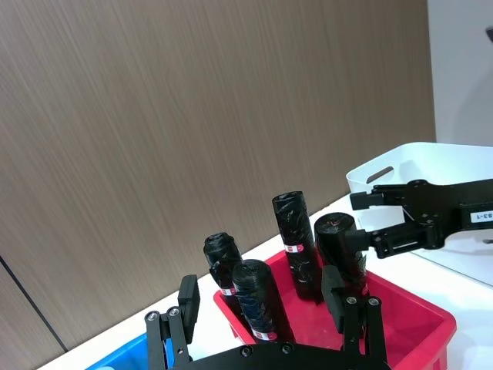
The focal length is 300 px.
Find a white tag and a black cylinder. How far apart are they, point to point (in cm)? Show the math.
White tag: pixel (478, 217), depth ≈ 24.1 cm
Black cylinder: pixel (257, 293), depth ≈ 29.2 cm
Difference across the image ≈ 19.3 cm
Depth difference = 29.2 - 24.1 = 5.1 cm
Total distance = √(difference across the image² + depth difference²) = √(19.3² + 5.1²) = 20.0 cm
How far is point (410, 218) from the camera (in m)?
0.262
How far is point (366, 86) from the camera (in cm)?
70.6
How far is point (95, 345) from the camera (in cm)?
51.2
